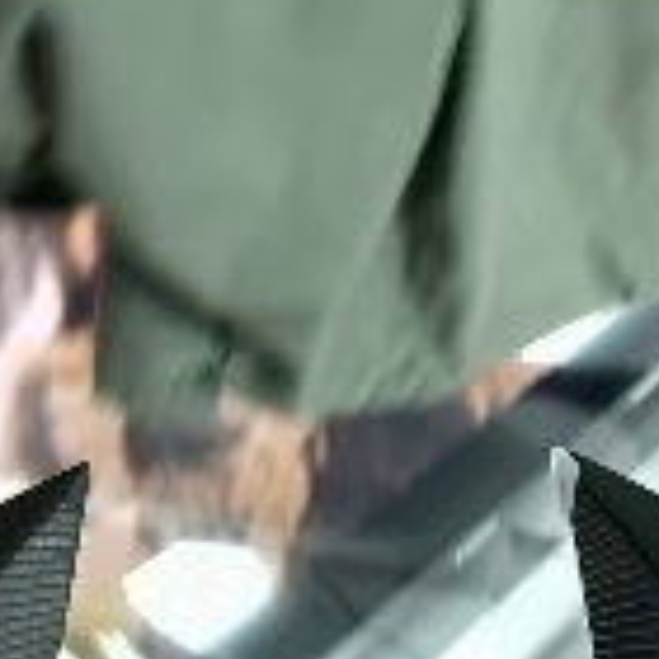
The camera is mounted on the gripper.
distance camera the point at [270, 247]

294 mm

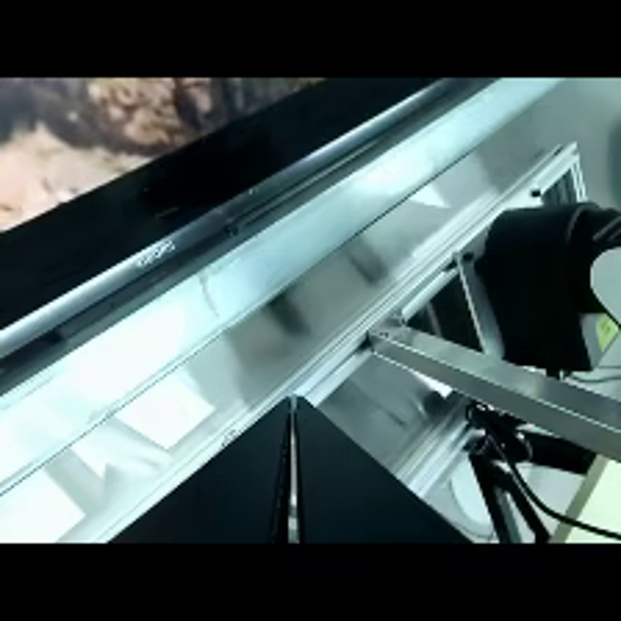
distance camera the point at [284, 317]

445 mm

